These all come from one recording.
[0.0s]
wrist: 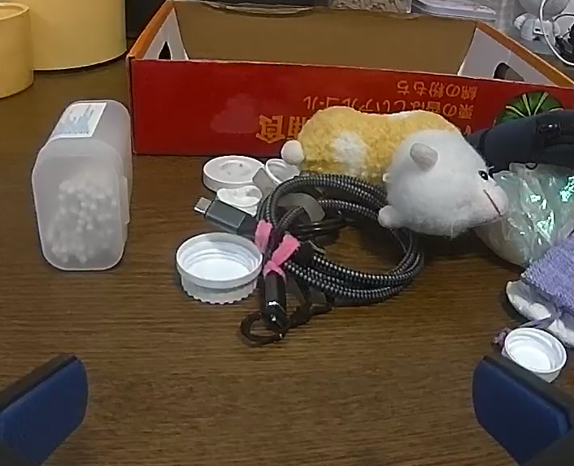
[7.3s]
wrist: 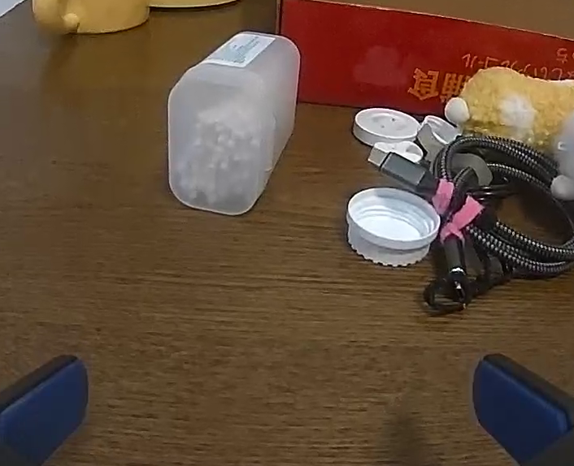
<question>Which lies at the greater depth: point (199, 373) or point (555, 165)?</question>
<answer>Point (555, 165).</answer>
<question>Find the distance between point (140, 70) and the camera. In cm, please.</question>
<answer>42.7 centimeters.</answer>
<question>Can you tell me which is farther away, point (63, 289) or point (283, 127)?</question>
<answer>Point (283, 127).</answer>
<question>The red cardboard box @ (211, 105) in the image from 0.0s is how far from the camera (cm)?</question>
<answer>39.9 centimeters.</answer>
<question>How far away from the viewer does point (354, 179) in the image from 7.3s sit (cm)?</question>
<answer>31.6 centimeters.</answer>
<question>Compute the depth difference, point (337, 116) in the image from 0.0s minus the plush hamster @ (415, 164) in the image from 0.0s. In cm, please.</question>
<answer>6.6 centimeters.</answer>
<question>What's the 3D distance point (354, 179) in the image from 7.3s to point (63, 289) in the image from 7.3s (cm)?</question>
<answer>15.9 centimeters.</answer>
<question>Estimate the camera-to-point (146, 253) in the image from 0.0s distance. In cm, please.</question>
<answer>31.9 centimeters.</answer>
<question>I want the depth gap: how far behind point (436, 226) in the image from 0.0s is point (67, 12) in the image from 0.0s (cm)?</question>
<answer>26.0 centimeters.</answer>
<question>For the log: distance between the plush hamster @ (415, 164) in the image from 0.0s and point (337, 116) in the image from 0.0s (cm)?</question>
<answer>8.2 centimeters.</answer>
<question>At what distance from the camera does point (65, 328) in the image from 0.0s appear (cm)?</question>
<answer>26.2 centimeters.</answer>
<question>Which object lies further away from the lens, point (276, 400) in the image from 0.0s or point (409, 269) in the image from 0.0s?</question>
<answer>Point (409, 269) in the image from 0.0s.</answer>
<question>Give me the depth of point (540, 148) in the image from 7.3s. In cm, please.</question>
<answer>30.9 centimeters.</answer>
